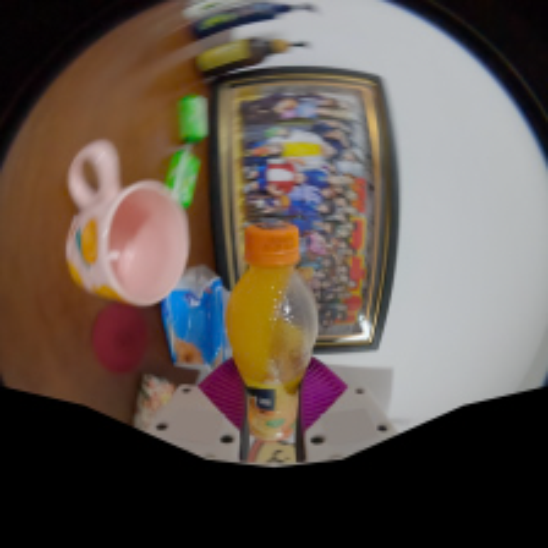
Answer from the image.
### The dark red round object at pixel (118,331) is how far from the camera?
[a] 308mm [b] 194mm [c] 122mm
[b] 194mm

